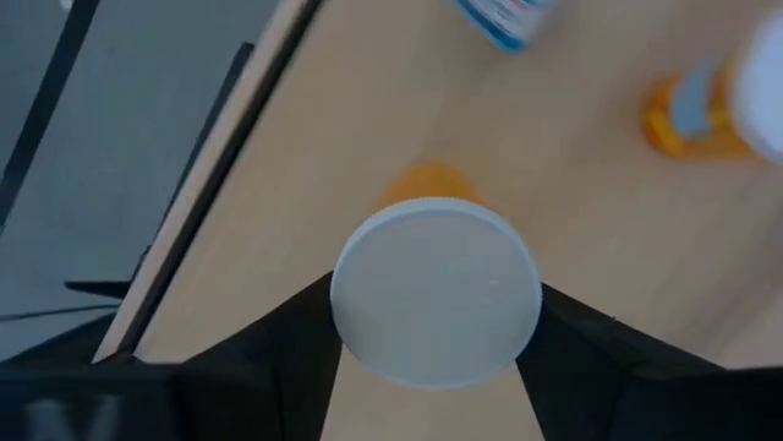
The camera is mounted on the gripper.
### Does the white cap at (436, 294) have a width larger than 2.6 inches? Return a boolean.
False

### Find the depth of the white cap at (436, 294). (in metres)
The camera sees the white cap at (436, 294) at a depth of 0.080 metres.

